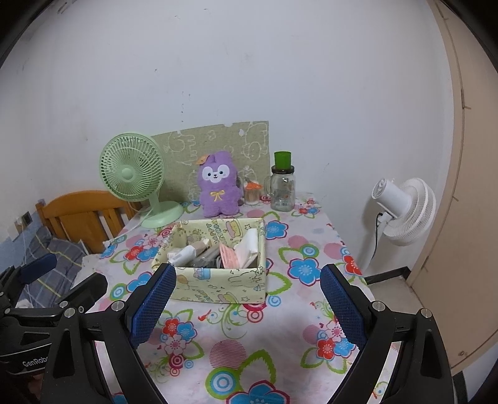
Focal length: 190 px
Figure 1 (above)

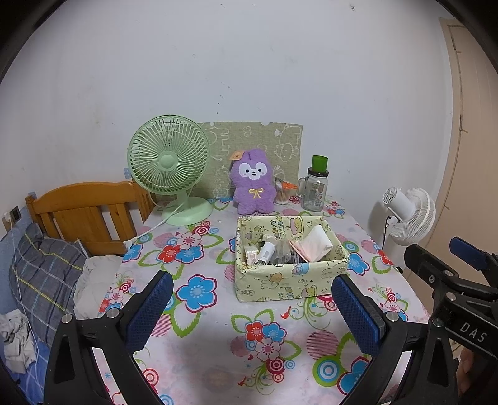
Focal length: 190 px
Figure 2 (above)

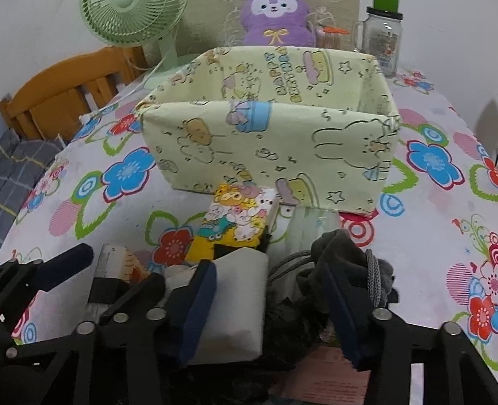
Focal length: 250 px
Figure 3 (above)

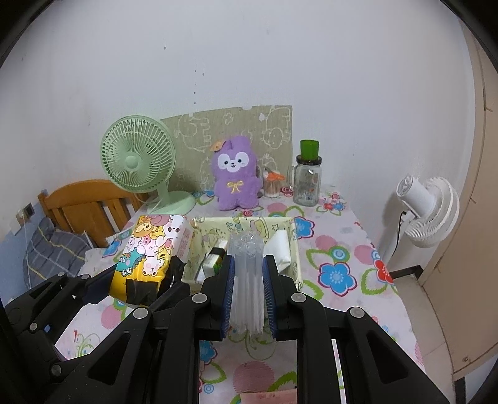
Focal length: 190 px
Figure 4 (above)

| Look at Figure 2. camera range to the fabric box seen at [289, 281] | 0.295 meters |
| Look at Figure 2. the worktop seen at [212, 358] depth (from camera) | 0.232 meters |
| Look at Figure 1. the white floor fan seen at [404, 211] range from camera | 0.535 meters |
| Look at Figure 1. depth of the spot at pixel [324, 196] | 0.734 meters |
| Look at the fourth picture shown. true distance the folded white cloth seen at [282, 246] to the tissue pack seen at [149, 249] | 0.212 meters |
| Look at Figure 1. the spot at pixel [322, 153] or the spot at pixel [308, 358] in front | the spot at pixel [308, 358] |
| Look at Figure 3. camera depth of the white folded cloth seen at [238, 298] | 0.107 meters |
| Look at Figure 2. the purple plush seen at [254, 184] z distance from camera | 0.584 meters |
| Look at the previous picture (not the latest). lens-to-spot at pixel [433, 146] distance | 0.244 meters |
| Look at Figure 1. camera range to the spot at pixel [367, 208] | 0.761 meters |
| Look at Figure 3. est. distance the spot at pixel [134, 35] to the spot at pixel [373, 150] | 0.439 meters |
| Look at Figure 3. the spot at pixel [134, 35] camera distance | 0.338 meters |
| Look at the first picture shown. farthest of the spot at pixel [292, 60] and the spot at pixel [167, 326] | the spot at pixel [292, 60] |
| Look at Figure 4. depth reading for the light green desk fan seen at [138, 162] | 0.392 meters |
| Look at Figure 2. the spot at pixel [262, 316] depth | 0.305 meters |
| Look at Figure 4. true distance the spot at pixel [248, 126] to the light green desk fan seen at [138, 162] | 0.343 meters |
